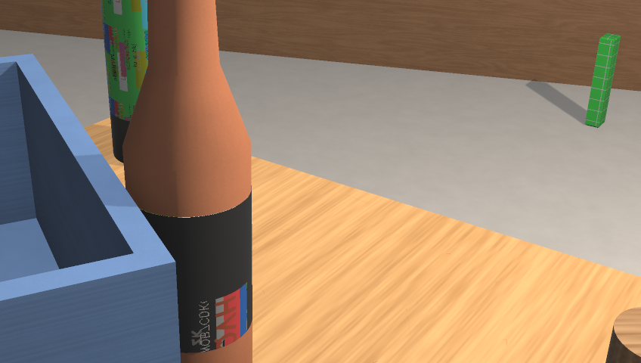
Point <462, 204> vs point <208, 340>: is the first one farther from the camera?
Yes
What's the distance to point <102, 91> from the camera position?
2646 millimetres
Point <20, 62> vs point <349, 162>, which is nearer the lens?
Point <20, 62>
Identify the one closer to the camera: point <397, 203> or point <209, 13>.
Point <209, 13>
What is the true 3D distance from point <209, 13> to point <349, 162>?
1854 millimetres
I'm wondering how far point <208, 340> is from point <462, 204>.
1650 millimetres
